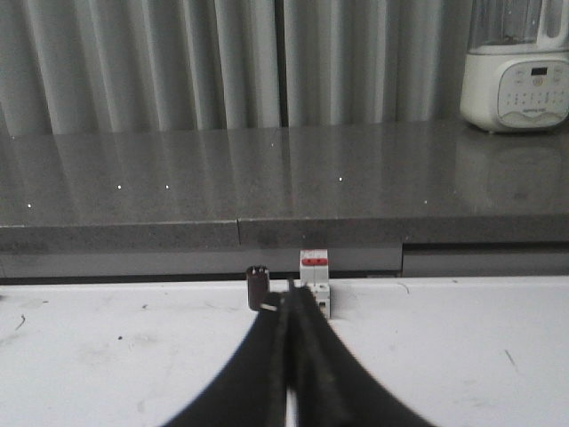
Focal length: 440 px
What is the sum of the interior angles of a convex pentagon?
540 degrees.
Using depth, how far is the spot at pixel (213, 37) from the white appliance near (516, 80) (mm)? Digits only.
719
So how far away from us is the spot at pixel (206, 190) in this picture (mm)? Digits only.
721
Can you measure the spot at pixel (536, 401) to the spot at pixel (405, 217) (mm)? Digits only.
247
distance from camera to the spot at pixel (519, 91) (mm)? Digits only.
890
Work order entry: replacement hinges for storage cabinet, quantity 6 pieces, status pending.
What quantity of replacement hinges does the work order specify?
6 pieces.
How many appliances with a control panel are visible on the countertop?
One.
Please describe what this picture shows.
The picture shows a white, marked surface with a few small blocks near its far edge, a dark speckled countertop behind it, a white appliance at the upper right, grey vertical folds in the background, and a blurred dark shape in the foreground.
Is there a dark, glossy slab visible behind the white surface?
Yes, there is.
